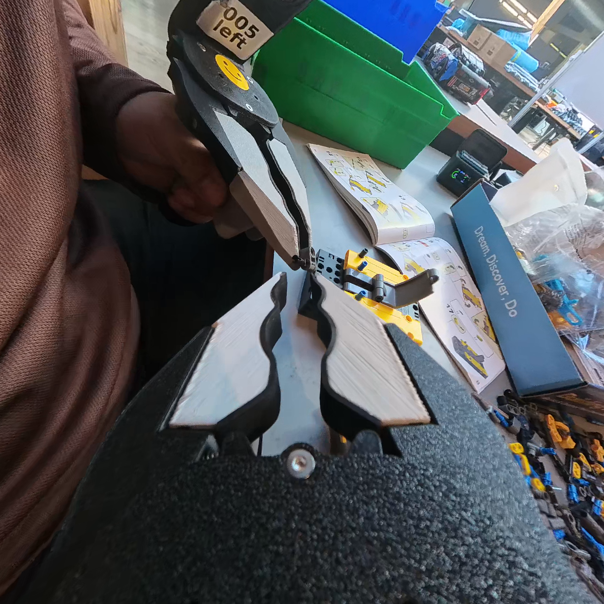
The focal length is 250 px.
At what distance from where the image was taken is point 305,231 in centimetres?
16.5

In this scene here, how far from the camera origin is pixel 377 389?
72 mm

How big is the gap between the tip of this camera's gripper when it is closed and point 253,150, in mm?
87

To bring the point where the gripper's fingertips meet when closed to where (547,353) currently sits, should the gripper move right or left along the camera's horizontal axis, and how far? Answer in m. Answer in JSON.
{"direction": "right", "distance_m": 0.239}

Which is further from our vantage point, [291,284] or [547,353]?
[547,353]

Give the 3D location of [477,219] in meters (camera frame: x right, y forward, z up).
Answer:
(0.258, 0.373, 0.122)

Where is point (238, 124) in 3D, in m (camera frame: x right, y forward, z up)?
(-0.040, 0.159, 0.111)

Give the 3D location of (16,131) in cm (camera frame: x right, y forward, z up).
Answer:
(-10.7, 9.5, 6.4)

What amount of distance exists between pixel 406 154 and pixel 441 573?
50.6cm

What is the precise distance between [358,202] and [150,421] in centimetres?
30.1

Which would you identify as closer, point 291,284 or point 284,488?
point 284,488

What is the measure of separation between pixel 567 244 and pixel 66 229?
402 mm

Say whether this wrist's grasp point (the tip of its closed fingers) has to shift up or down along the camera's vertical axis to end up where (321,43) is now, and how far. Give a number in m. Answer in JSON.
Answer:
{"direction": "up", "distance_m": 0.287}

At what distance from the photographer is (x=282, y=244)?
0.506ft

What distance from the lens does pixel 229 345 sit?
0.09m

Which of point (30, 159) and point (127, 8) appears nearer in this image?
point (30, 159)

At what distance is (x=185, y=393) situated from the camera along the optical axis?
0.229ft

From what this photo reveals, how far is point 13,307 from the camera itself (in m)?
0.09

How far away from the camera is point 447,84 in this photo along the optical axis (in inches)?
25.28

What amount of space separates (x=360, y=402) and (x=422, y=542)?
30 millimetres

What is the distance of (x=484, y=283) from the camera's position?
0.33 metres

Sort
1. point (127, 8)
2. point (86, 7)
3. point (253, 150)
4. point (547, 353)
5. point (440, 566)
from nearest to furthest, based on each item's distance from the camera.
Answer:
point (440, 566), point (253, 150), point (547, 353), point (86, 7), point (127, 8)

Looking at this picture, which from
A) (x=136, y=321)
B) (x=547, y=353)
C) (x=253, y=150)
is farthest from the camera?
(x=547, y=353)

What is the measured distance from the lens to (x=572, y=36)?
376.7cm

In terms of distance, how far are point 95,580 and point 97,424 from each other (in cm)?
15.7

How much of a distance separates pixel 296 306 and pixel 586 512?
0.970 feet

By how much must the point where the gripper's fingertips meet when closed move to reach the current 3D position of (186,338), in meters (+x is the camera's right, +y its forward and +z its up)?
(-0.124, 0.120, -0.053)
